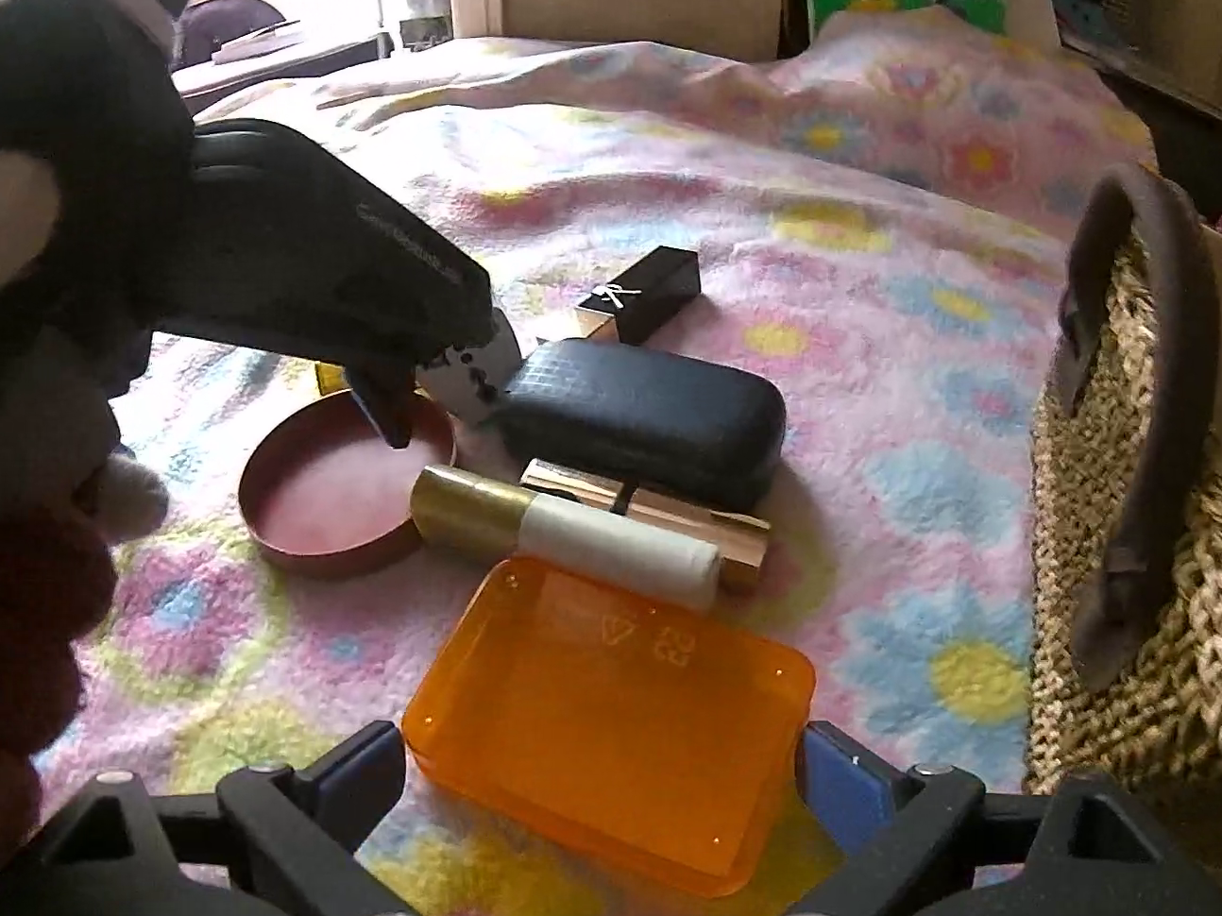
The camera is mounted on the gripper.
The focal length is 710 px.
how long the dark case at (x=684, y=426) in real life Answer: around 8.4 cm
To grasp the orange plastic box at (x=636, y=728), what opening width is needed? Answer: around 7.7 cm
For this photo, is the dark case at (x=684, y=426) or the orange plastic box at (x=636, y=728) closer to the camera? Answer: the orange plastic box
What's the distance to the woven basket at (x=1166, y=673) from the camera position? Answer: around 8.9 cm
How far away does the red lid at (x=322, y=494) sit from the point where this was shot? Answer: around 21.9 cm
